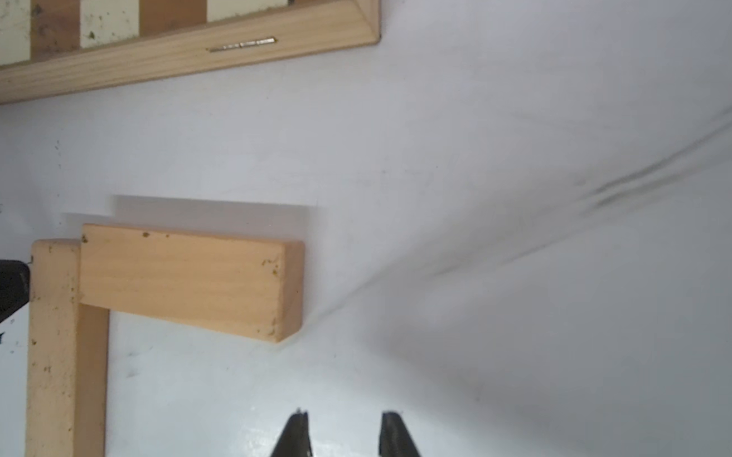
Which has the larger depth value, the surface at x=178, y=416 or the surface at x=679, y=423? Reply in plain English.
It would be the surface at x=178, y=416.
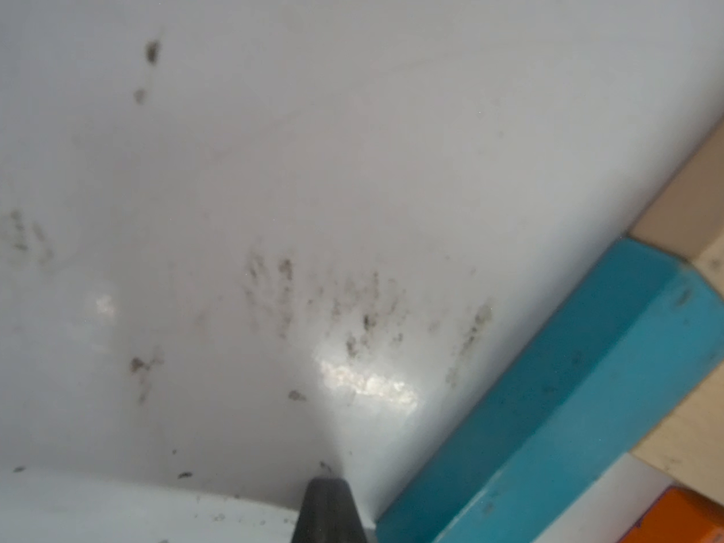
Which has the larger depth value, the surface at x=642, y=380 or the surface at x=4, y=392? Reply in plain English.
It would be the surface at x=642, y=380.
